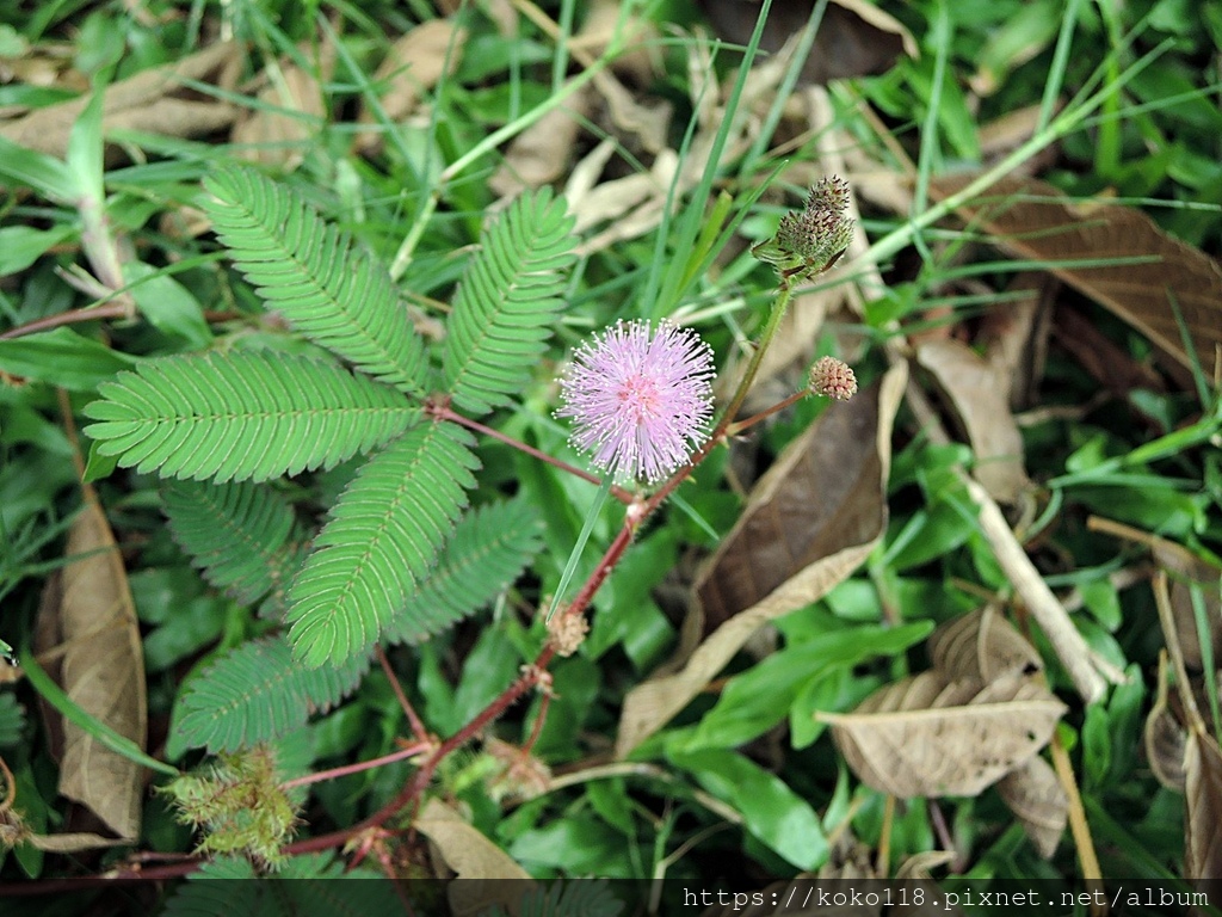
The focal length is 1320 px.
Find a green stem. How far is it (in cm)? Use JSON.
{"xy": [757, 356], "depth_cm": 15.1}
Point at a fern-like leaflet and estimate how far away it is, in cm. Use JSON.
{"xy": [244, 414], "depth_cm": 15.9}
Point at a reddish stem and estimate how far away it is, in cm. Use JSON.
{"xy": [524, 448], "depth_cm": 16.8}
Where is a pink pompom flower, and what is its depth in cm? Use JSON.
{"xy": [640, 399], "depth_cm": 15.7}
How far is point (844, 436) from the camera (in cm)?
21.9
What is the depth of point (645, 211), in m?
0.233
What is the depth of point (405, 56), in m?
0.238
